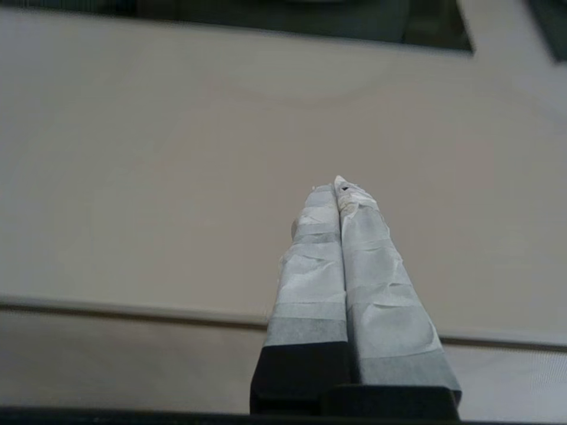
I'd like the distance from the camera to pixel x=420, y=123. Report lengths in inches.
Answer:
about 11.8in
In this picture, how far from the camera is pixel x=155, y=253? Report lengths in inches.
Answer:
about 9.4in
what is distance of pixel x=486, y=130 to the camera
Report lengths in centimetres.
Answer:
about 29.8cm
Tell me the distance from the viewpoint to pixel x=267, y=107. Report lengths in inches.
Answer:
about 12.0in
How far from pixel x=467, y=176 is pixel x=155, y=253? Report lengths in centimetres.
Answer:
about 22.4cm
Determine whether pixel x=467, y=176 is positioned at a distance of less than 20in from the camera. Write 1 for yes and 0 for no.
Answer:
1
